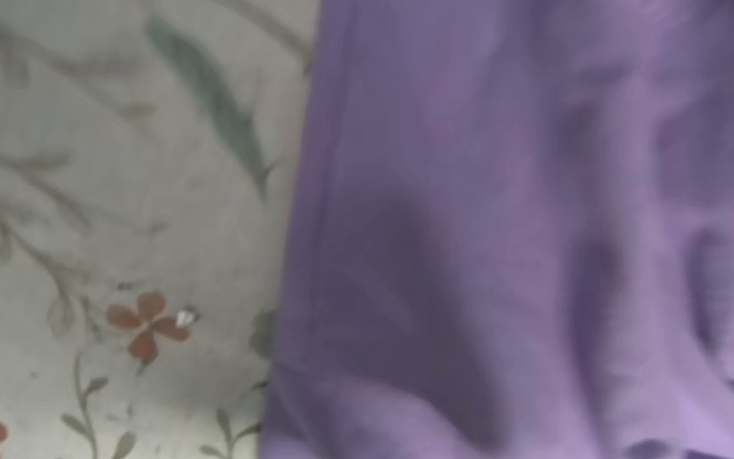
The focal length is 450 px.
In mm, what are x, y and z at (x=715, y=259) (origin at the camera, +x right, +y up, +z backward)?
(79, -6, -89)

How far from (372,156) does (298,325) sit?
0.040m

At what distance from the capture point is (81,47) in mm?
97

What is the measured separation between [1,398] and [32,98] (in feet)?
0.196

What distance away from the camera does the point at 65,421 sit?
0.111m

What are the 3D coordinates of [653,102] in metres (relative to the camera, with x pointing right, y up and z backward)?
(0.058, 0.024, -0.084)

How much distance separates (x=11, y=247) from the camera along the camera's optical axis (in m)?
0.104

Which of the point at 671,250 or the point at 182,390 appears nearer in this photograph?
the point at 671,250

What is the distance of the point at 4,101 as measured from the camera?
9.9cm

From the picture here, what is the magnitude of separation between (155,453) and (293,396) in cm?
3.4

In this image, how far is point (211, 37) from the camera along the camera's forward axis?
9.7cm

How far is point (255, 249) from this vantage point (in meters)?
0.104

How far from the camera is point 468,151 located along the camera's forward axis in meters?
0.099

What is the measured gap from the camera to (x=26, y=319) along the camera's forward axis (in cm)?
10.6

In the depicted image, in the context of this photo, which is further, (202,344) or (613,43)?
(202,344)

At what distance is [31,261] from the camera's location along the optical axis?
4.10 inches

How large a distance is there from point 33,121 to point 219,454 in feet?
0.247

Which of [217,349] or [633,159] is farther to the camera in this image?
[217,349]

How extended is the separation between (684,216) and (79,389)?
5.43 inches

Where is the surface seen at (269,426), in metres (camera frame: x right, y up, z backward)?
(-0.023, -0.046, -0.112)

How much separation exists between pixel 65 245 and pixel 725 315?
0.145 metres
